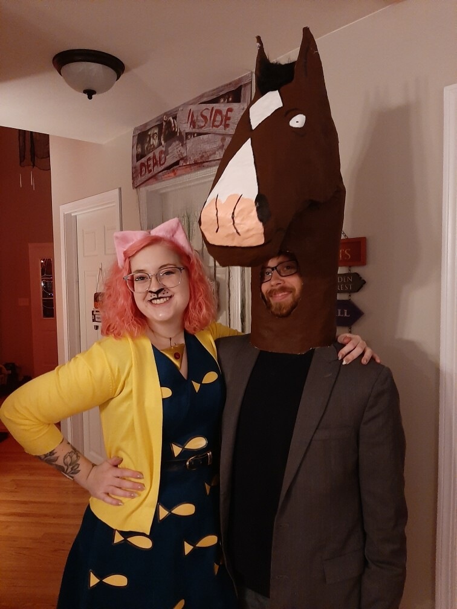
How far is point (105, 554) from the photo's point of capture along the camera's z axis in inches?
45.3

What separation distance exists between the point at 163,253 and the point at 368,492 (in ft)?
2.64

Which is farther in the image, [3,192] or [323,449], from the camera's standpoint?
[3,192]

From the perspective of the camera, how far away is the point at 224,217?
817mm

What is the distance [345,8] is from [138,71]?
0.94m

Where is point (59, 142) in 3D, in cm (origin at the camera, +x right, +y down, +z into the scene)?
(-132, -126, 341)

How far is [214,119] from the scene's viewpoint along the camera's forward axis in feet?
7.16

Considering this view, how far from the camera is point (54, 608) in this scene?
1.95 m

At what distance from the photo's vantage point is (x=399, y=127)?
4.91 feet

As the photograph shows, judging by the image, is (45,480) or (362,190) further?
(45,480)

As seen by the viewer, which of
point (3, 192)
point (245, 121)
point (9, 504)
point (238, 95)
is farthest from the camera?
point (3, 192)

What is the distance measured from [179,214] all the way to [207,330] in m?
1.40

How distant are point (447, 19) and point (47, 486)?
3443 millimetres

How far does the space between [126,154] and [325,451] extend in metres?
2.42

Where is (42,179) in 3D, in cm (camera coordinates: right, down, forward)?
(-231, -155, 541)

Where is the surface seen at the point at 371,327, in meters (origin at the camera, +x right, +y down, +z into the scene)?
(0.53, 0.09, 1.61)

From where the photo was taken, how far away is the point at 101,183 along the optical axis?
305cm

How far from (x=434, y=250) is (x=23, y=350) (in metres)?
5.30

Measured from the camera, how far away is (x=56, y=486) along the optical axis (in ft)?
10.2

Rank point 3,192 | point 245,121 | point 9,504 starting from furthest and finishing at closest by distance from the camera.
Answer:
point 3,192 > point 9,504 > point 245,121

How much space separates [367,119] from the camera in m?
1.59

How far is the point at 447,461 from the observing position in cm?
140

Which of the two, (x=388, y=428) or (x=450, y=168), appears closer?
(x=388, y=428)
